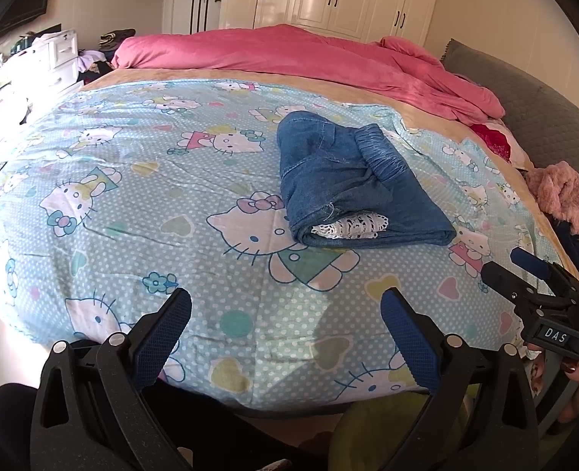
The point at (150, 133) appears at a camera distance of 28 centimeters.
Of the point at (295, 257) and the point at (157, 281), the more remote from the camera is the point at (295, 257).
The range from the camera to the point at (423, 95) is 77 centimeters.
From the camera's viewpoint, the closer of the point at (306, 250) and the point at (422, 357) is the point at (422, 357).
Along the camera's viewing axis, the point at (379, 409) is 19 centimeters out.
